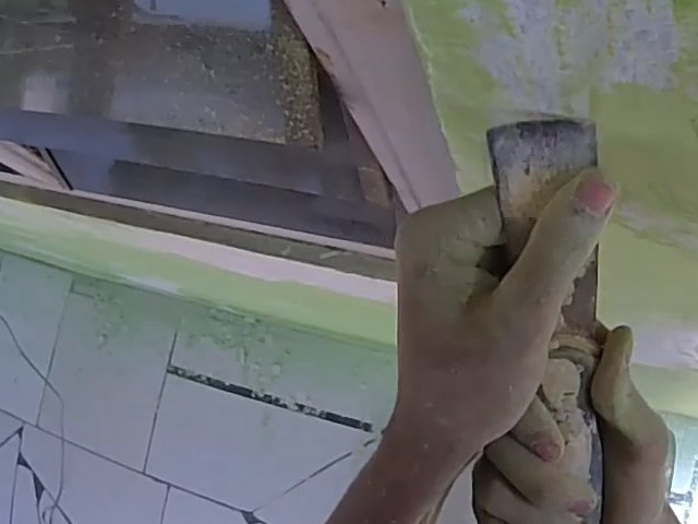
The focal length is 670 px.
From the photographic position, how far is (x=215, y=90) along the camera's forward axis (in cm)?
32.8

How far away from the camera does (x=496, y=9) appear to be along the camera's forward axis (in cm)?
16.4

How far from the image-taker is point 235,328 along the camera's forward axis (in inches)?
86.69

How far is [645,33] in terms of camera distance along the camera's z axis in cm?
15.1

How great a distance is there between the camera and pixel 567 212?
0.714ft

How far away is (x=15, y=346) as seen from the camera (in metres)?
2.410

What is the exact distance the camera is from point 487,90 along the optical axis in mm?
211
